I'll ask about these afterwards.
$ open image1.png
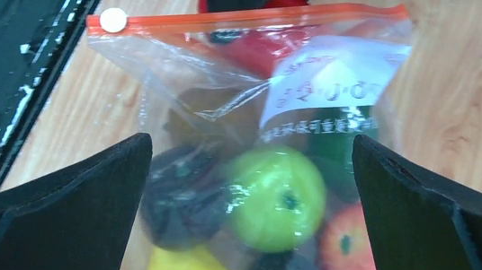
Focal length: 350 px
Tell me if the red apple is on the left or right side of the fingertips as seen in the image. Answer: Right.
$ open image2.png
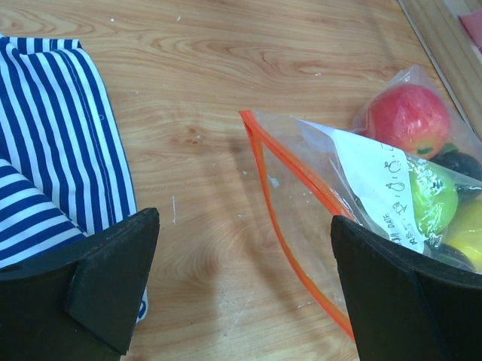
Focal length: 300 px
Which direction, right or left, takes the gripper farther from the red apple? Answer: Left.
